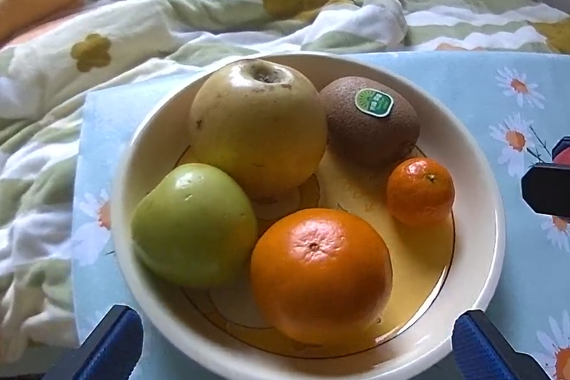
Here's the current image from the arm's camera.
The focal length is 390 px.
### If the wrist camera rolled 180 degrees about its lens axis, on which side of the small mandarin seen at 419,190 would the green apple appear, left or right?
Right

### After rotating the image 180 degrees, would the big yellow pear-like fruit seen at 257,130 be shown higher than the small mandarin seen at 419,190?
No

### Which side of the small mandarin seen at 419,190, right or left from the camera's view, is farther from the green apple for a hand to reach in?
Right

